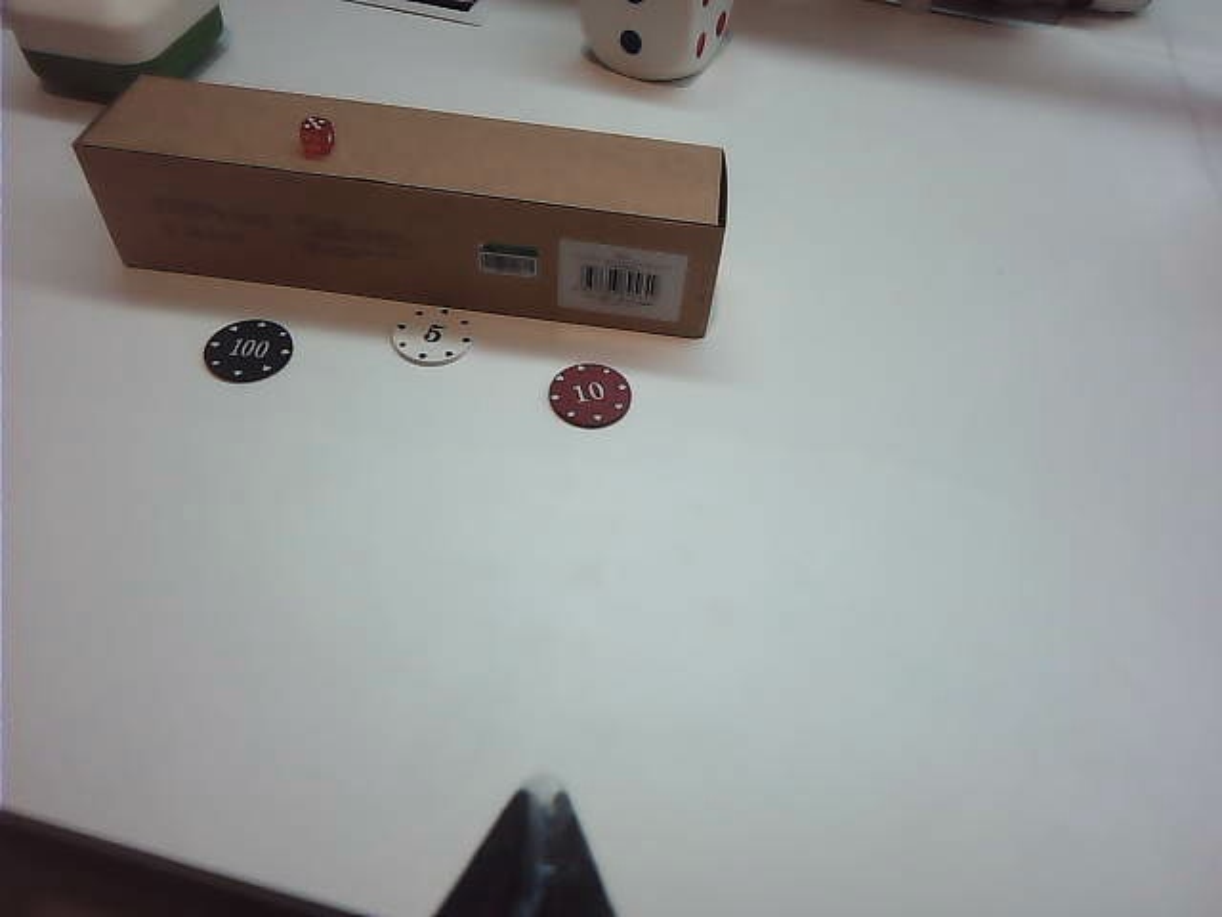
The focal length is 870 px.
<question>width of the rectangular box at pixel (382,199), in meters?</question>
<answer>I'd say 0.091m.</answer>
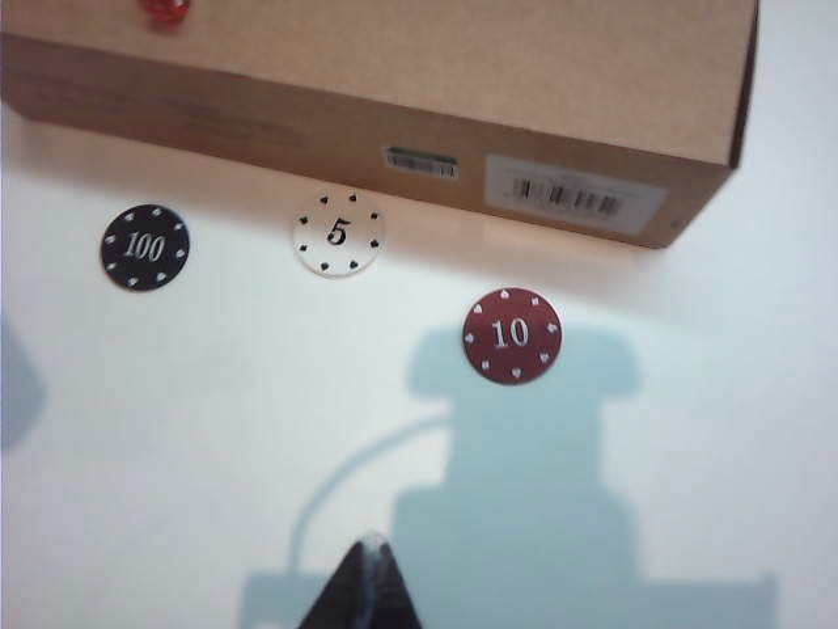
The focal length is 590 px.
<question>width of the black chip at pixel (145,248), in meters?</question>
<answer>I'd say 0.039m.</answer>
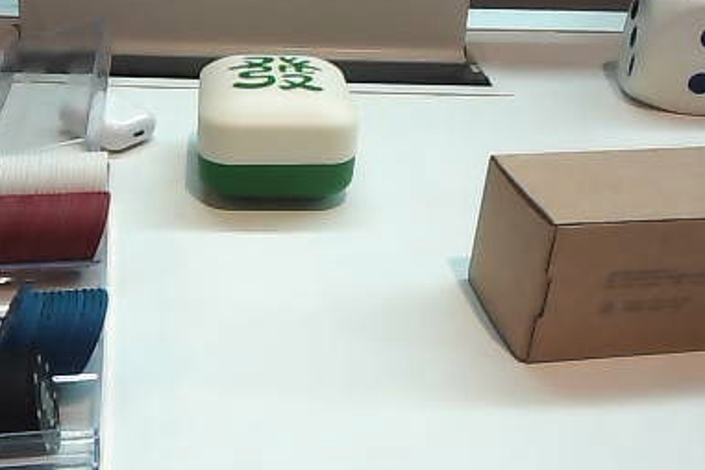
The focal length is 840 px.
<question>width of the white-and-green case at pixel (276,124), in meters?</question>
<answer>I'd say 0.084m.</answer>
